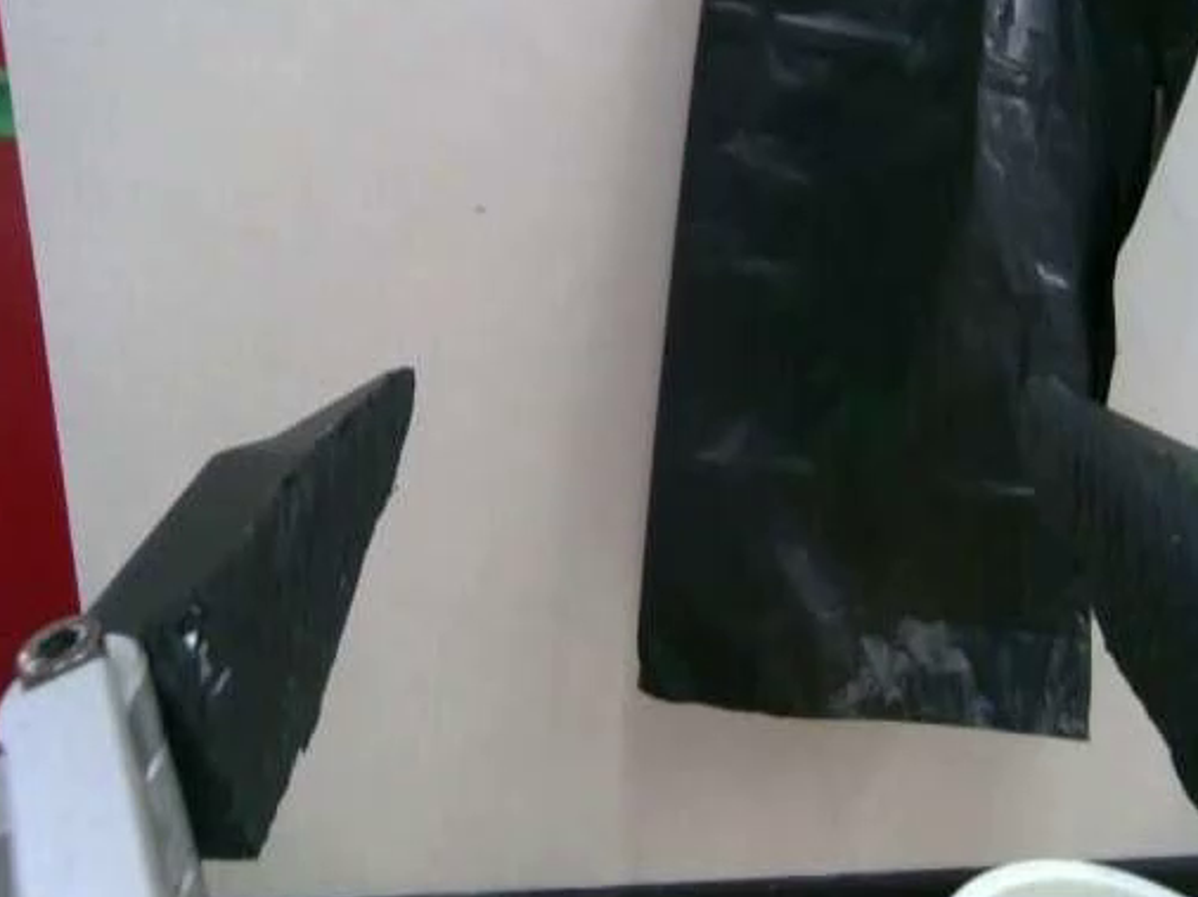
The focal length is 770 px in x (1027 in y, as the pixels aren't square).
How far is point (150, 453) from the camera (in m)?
0.515
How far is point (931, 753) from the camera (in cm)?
68.8
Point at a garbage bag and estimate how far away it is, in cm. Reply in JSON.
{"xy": [943, 72], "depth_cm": 46.2}
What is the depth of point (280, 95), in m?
0.472
